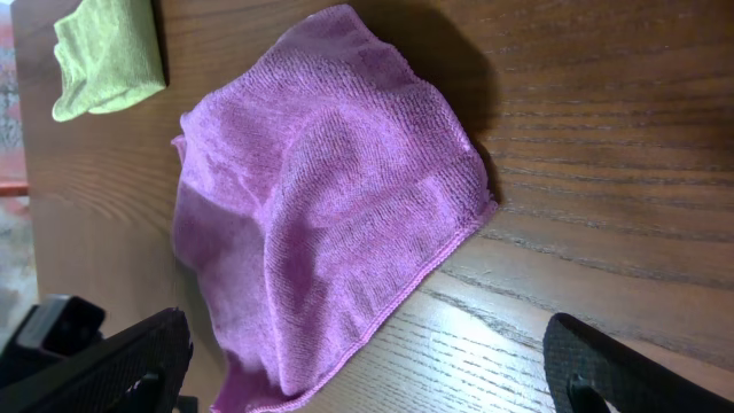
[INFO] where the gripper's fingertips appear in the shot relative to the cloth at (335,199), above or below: below
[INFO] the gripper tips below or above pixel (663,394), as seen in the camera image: above
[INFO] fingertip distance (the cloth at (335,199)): 12 cm
